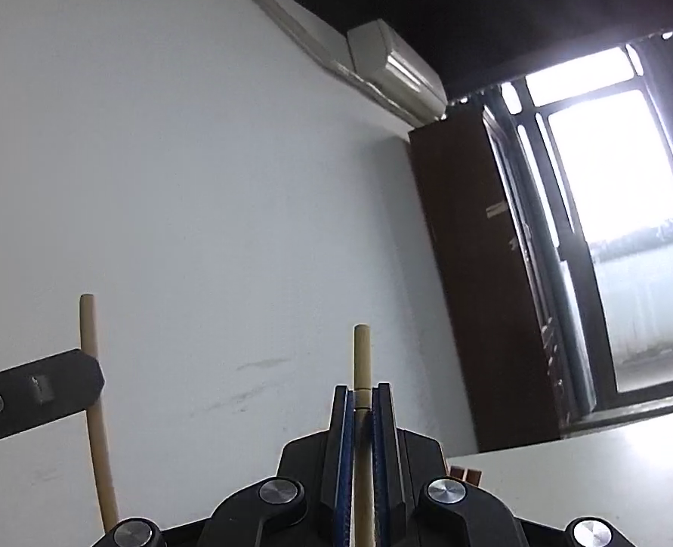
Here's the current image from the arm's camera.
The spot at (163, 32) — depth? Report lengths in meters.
Roughly 1.055 m
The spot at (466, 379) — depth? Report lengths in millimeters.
Roughly 2183 mm
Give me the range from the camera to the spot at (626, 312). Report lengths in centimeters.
Roughly 271.0 cm
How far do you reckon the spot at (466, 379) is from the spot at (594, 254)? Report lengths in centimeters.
Roughly 145.5 cm
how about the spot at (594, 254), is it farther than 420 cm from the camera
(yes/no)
No
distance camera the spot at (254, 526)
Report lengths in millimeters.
Roughly 67 mm
